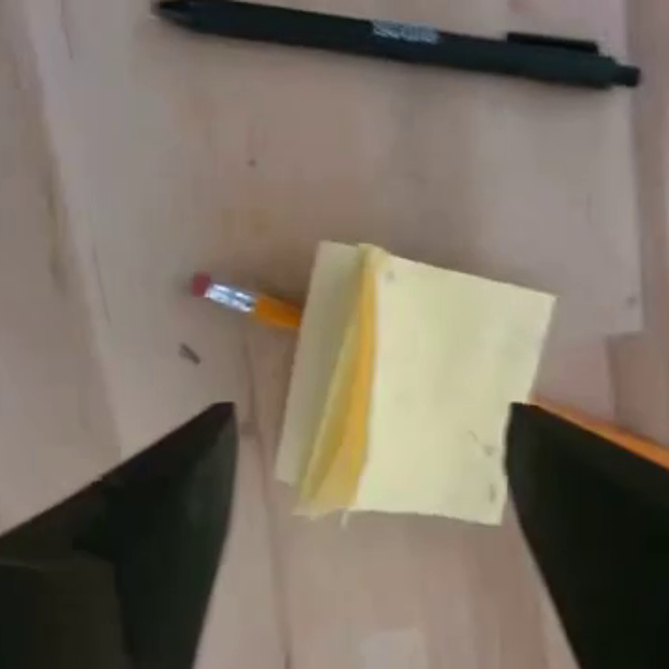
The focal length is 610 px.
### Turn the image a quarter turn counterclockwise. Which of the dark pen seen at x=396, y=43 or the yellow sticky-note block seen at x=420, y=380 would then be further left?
the dark pen

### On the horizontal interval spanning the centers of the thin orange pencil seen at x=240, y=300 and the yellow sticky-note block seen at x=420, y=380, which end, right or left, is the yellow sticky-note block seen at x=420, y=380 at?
right

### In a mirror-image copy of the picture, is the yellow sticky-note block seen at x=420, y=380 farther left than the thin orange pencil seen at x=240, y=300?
yes

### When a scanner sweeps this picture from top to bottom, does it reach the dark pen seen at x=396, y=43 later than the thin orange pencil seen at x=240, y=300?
no

